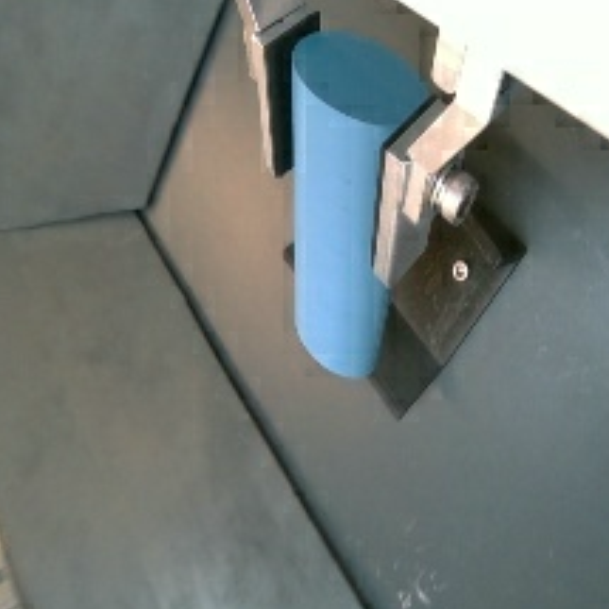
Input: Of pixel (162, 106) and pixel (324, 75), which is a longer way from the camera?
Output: pixel (162, 106)
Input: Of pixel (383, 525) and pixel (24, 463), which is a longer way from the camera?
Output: pixel (24, 463)
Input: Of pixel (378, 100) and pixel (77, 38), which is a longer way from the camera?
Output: pixel (77, 38)
